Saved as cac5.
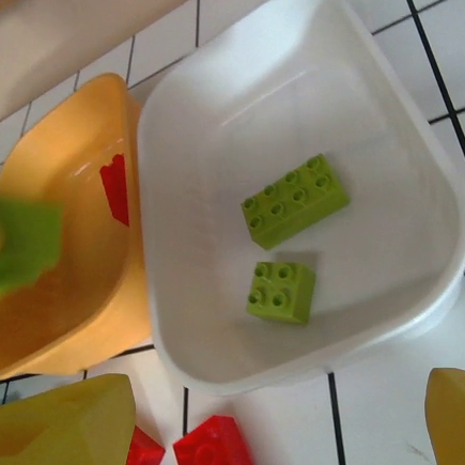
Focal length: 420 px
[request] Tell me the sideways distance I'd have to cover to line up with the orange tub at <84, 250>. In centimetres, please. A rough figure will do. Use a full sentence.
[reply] Centering the tool tip on the orange tub at <84, 250> calls for a sideways translation of 17 cm to the left.
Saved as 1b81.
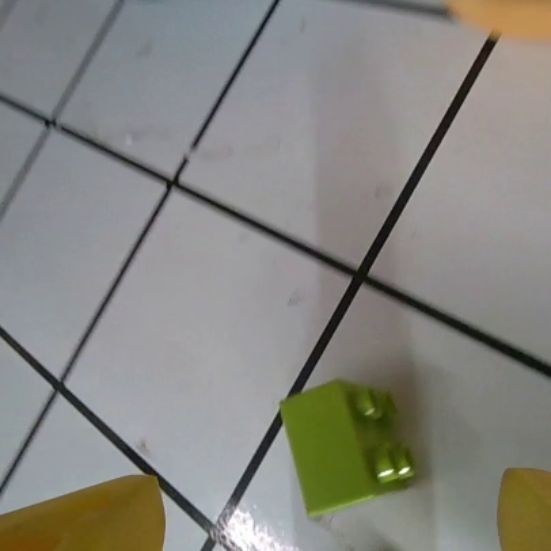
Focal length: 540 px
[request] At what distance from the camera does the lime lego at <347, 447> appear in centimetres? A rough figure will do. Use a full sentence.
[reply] Measured from the camera, the lime lego at <347, 447> is 14 cm away.
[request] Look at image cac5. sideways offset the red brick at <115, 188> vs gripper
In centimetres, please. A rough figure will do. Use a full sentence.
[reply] With respect to the gripper tips, the lateral displacement of the red brick at <115, 188> is 13 cm to the left.
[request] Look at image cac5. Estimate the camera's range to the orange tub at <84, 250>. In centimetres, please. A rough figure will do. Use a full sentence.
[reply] The z-distance from the camera to the orange tub at <84, 250> is 38 cm.
